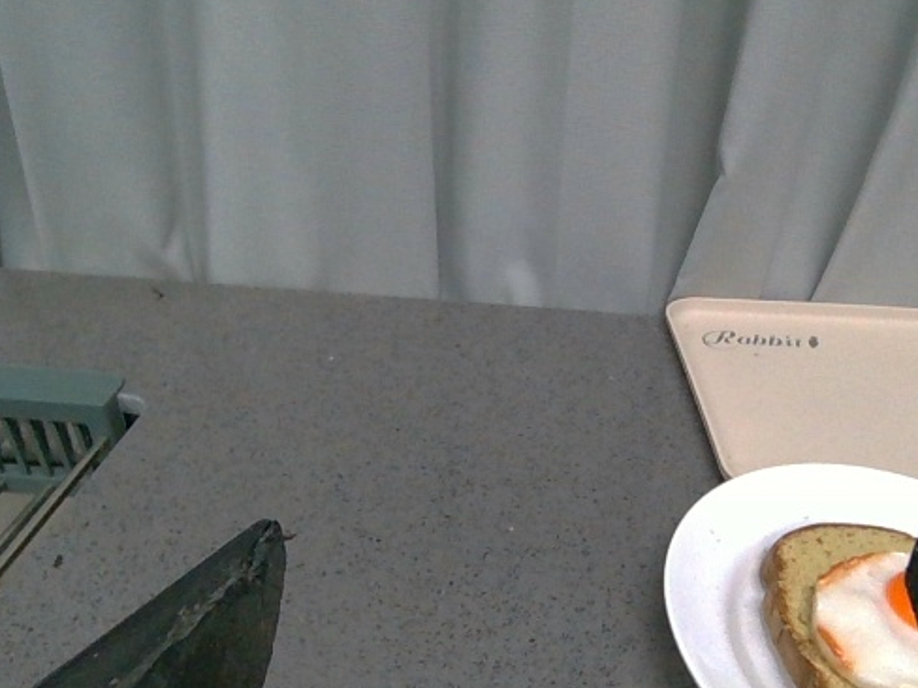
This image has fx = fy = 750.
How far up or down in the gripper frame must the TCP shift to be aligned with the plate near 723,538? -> 190 mm down.
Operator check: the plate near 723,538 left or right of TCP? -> Right.
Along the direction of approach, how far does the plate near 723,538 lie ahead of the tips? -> 230 mm.
